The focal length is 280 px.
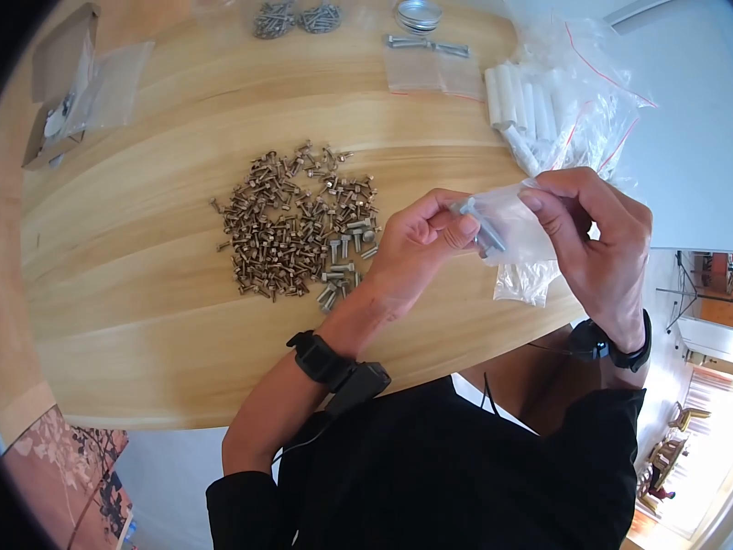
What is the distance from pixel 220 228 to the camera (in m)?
0.273

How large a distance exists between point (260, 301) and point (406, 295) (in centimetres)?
15.9

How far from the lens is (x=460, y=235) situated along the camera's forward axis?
0.737 feet

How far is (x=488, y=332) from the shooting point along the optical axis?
355 millimetres

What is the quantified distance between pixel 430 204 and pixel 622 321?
18.7 centimetres

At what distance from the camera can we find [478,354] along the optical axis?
0.358m

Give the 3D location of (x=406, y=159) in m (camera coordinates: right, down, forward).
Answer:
(0.046, -0.139, 0.316)

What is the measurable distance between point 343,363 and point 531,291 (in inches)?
10.89

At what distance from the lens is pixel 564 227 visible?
13.7 centimetres

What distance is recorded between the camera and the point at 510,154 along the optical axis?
33.4 centimetres

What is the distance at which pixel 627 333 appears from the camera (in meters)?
0.142

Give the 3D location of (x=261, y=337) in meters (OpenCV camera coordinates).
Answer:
(-0.119, 0.069, 0.296)

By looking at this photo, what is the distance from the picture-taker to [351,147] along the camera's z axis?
0.299 m

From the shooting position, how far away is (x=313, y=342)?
0.835ft

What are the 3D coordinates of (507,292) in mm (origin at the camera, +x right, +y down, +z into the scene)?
(190, 25, 347)

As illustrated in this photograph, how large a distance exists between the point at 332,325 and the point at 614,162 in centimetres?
47.6
